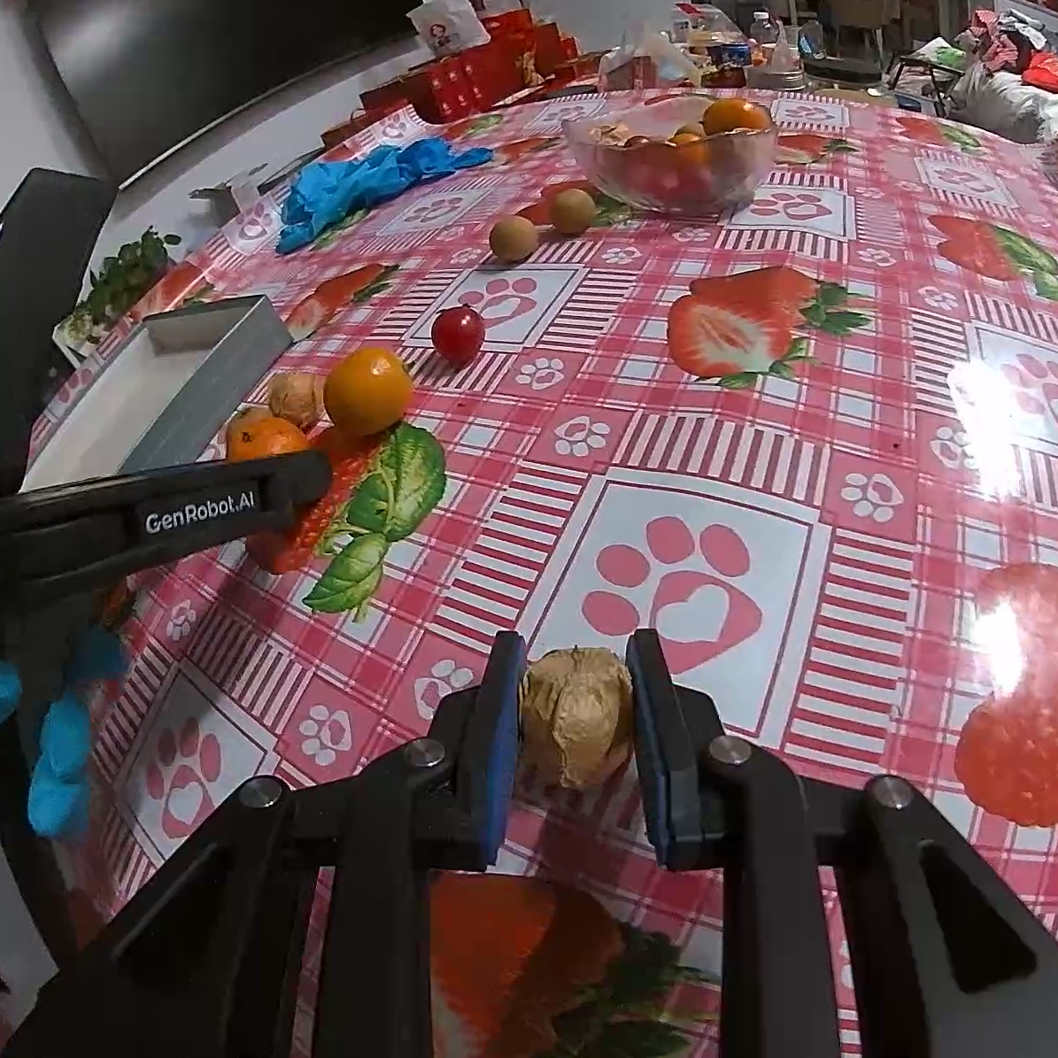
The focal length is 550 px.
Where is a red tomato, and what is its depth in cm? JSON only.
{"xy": [460, 328], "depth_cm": 21.3}
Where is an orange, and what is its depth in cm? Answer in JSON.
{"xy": [366, 388], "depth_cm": 19.1}
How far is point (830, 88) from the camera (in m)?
0.466
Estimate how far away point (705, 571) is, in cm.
14.4
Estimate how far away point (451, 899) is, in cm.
10.5
